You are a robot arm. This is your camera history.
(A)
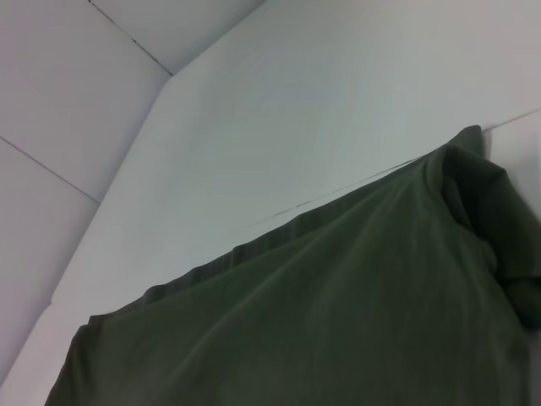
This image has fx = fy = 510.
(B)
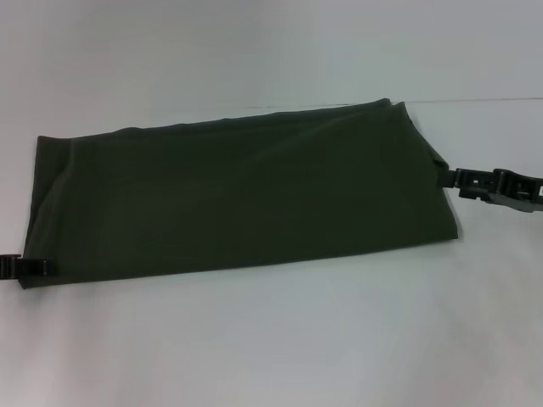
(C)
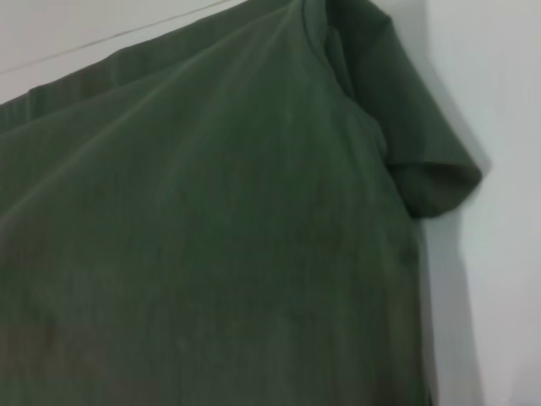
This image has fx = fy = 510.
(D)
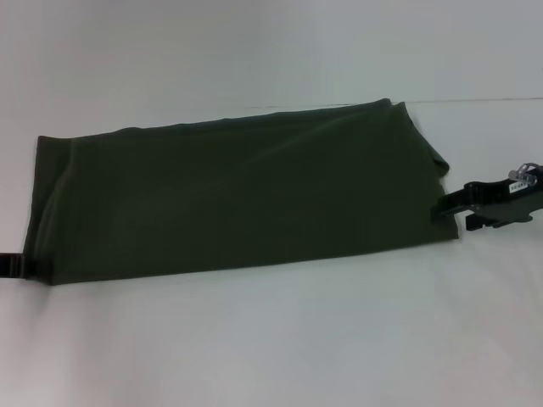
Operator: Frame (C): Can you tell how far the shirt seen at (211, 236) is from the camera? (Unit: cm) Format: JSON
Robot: {"result_cm": 27.6}
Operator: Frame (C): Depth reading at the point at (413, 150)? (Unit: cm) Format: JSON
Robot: {"result_cm": 22.8}
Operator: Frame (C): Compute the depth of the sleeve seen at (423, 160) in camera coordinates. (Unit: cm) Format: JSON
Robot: {"result_cm": 22.5}
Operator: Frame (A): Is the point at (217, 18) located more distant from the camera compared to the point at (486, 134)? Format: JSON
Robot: {"result": true}
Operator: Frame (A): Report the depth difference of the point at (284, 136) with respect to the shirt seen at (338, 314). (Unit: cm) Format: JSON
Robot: {"result_cm": 23.5}
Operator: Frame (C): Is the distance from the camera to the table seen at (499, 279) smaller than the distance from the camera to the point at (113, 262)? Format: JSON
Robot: {"result": true}
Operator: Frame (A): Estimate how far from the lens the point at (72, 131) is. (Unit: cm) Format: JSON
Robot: {"result_cm": 103.8}
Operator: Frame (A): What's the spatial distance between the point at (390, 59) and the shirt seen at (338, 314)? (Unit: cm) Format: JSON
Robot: {"result_cm": 28.6}
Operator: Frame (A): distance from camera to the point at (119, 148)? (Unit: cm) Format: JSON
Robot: {"result_cm": 110.6}
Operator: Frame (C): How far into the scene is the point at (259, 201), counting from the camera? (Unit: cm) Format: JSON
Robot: {"result_cm": 26.1}
